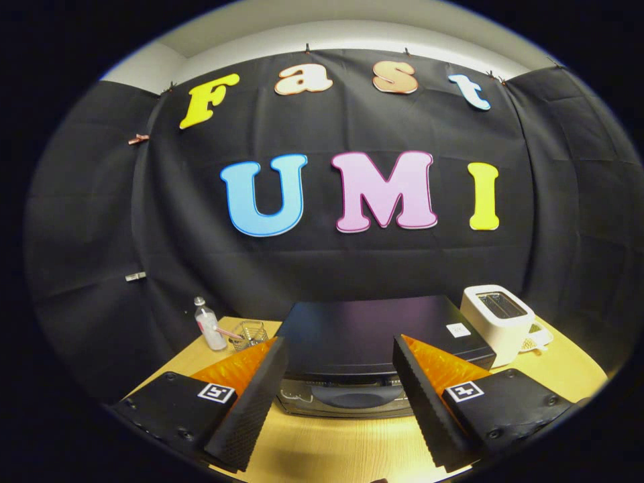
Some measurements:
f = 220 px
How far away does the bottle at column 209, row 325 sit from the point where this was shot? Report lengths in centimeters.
Depth: 51 cm.

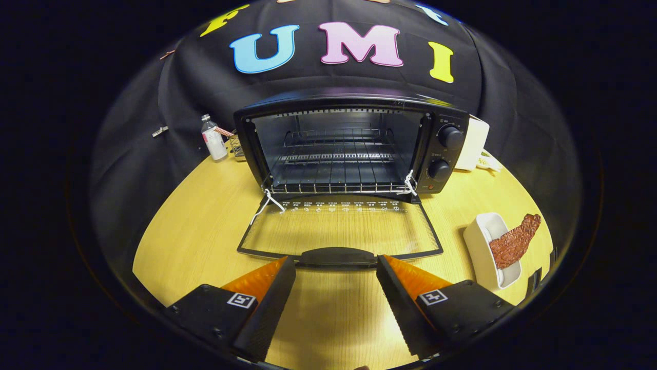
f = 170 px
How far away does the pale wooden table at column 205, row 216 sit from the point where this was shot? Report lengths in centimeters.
Depth: 29 cm.

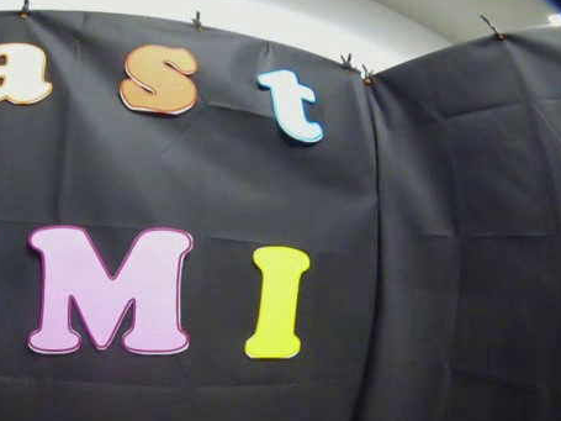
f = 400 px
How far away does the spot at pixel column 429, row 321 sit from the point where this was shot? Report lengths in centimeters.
Depth: 114 cm.

